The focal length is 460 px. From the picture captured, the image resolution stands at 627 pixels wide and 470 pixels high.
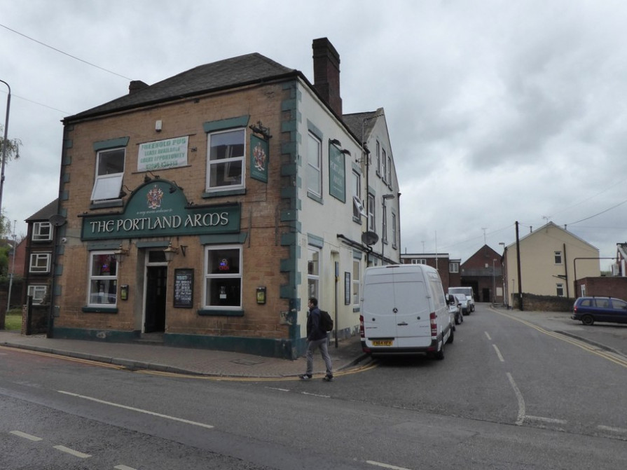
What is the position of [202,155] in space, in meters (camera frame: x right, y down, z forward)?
(-3.46, -2.46, 14.29)

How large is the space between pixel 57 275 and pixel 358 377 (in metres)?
11.7

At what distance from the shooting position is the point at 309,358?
395 inches

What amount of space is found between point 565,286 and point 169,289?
166 ft

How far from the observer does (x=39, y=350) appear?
13541mm

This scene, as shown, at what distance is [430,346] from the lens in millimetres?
11554

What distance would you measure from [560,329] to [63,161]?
23.3m

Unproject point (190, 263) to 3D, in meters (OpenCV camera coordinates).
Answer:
(-3.71, 0.87, 13.93)

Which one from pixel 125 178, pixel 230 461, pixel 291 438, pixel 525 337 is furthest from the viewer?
pixel 525 337

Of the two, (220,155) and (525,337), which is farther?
(525,337)

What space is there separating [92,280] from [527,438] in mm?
14302

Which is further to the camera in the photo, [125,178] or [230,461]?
[125,178]

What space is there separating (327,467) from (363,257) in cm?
1588

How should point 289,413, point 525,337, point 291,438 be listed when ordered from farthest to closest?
1. point 525,337
2. point 289,413
3. point 291,438

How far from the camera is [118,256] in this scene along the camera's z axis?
591 inches

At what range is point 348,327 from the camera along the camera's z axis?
1743 centimetres

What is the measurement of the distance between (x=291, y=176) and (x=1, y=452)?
9427 mm

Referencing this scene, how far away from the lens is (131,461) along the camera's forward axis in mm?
4766

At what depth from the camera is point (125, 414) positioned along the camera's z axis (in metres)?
6.55

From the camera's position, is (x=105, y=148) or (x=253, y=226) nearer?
(x=253, y=226)

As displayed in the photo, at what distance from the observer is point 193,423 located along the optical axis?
6174 millimetres

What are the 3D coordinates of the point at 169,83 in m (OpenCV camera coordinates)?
(-5.54, -5.81, 17.67)

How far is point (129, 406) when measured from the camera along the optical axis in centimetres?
699
